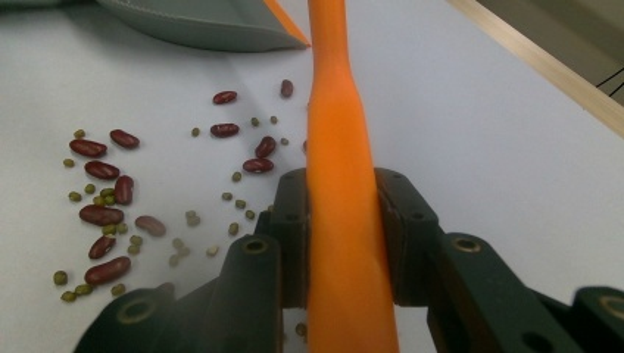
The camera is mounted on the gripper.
Query: Find the real distance, not the image one, between the point at 487,194 and the point at 324,243. Answer in metres. Number only.
Result: 0.154
Query: What's the z-distance of the point at 446,205 from the camera (metres)? Number only.
Result: 0.184
Query: Nearer to camera: the point at 221,247, or the point at 487,194?
Result: point at 221,247
Query: depth of the point at 324,243
Answer in metres. Number only.
Result: 0.082
Query: How far back from the lens is the point at 261,58 (metres)? Number only.
Result: 0.234
Query: What's the camera's distance to the point at 311,243 (metres)? Number only.
Result: 0.084
Query: Calculate the distance from the point at 446,205 to the point at 261,58. Answer in metres. Number only.
Result: 0.162
